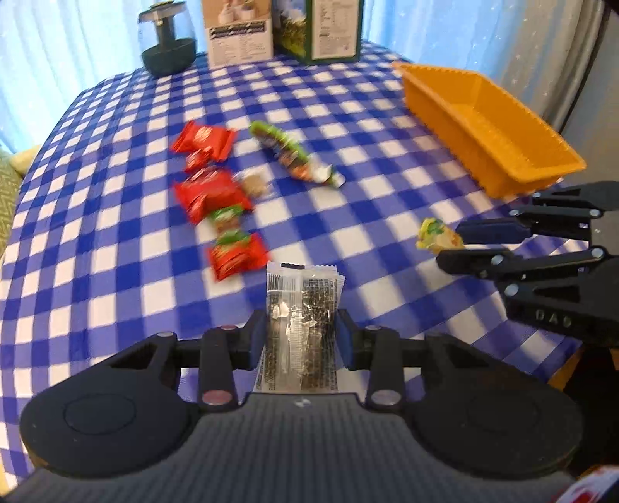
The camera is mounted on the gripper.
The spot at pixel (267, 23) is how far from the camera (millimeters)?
approx. 446 millimeters

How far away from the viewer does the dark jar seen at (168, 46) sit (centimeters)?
approx. 45.4 centimeters

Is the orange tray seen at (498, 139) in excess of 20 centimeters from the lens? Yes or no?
yes

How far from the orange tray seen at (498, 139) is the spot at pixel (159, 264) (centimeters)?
approx. 49.9 centimeters

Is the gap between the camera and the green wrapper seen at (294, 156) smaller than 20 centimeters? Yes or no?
no

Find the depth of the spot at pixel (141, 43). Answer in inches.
approx. 16.7 inches

